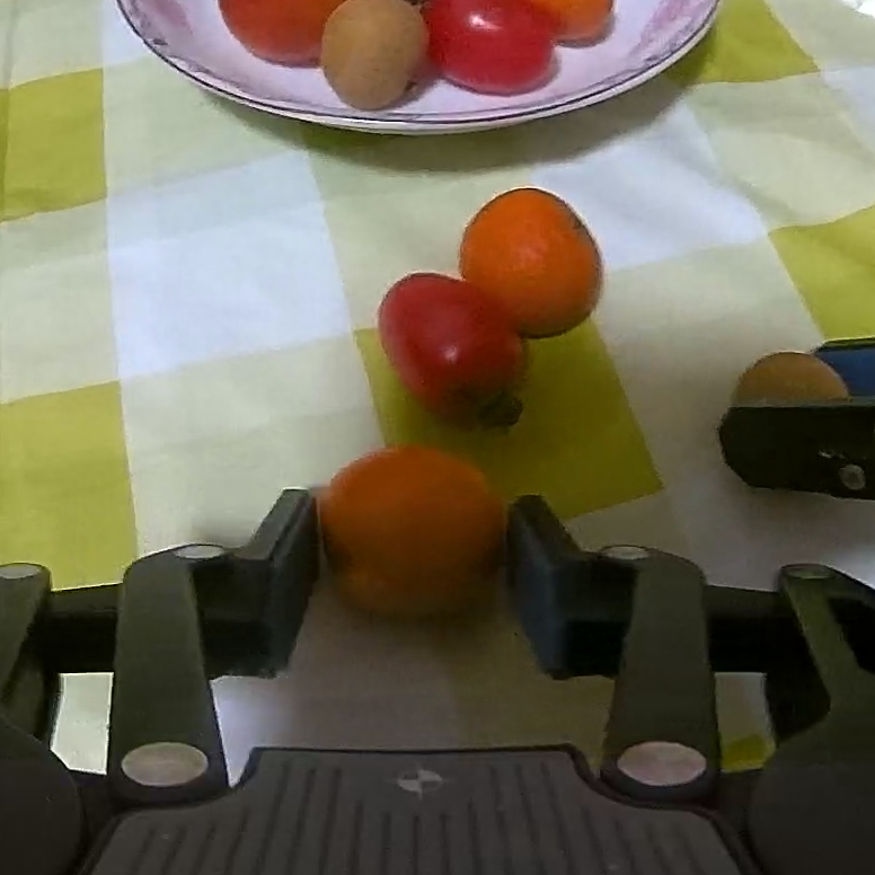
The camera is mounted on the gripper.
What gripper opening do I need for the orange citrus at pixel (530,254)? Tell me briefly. About 3.4 cm.
